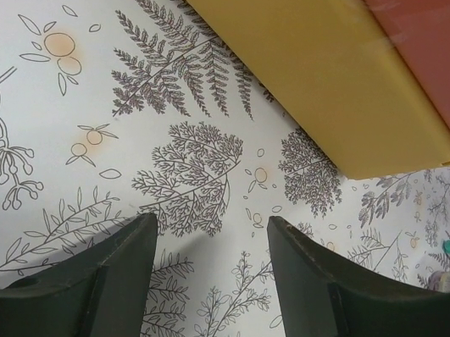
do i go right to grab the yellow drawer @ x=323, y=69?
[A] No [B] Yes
[B] Yes
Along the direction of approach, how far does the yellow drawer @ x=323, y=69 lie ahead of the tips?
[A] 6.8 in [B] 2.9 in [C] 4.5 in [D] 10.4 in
[B] 2.9 in
